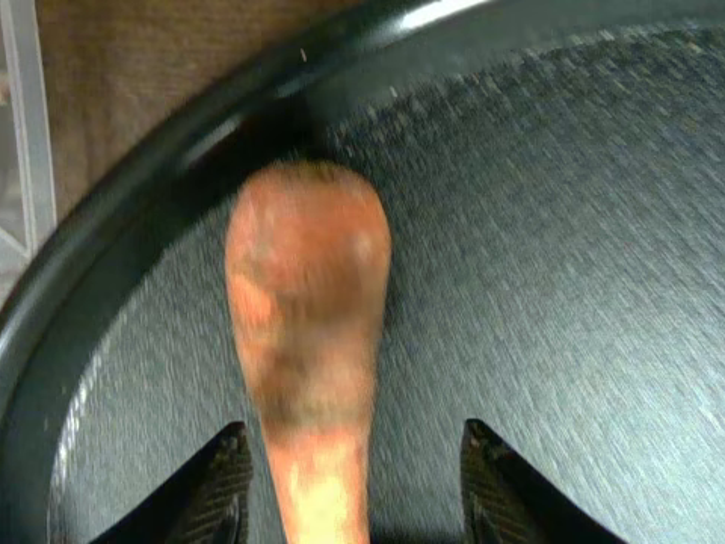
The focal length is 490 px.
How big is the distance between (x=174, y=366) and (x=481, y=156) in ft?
0.29

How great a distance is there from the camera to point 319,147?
105mm

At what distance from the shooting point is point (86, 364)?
0.394 ft

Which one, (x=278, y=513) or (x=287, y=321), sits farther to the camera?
(x=278, y=513)

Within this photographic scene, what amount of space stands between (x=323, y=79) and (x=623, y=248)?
75 millimetres

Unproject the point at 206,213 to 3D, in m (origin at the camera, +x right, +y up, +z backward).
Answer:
(-0.034, 0.013, -0.106)

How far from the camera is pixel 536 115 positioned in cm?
10.1

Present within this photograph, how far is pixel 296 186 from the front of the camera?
0.09m

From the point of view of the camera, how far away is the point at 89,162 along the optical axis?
0.11 m

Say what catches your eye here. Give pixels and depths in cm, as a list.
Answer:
- carrot stick [305,302]: 9.0 cm

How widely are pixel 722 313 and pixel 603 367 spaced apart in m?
0.03

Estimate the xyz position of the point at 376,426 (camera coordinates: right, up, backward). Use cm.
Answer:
(0.4, -4.0, -12.8)

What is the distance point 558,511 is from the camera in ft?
0.20

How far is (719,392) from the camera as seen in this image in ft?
0.39

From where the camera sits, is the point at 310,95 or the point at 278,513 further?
the point at 278,513

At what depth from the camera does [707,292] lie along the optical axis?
0.367ft

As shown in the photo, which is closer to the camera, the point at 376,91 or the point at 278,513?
the point at 376,91
